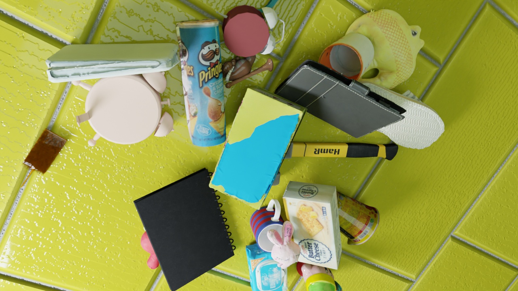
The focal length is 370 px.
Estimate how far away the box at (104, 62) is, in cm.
62.9
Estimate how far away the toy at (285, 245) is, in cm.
78.6
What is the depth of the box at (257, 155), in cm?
74.3
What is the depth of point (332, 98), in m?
0.69
